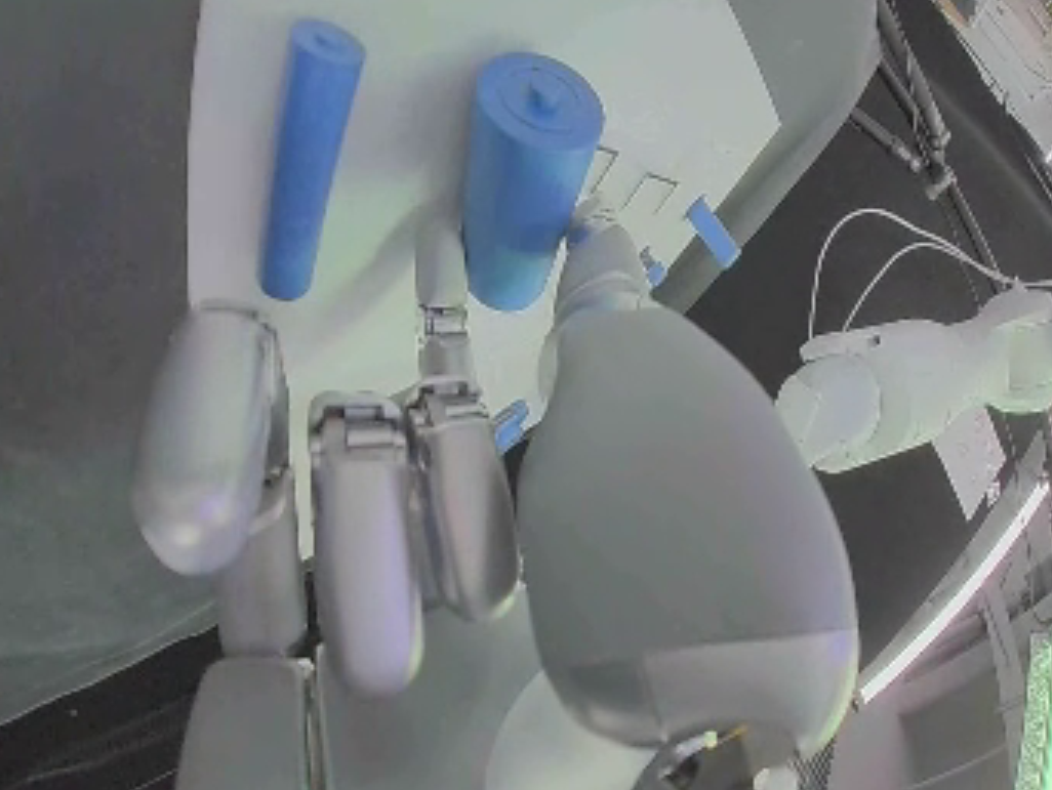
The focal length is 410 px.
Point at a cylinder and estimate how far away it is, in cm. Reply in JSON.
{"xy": [327, 63], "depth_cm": 5.8}
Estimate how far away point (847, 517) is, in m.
0.838
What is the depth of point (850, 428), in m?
0.295
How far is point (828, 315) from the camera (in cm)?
67.5
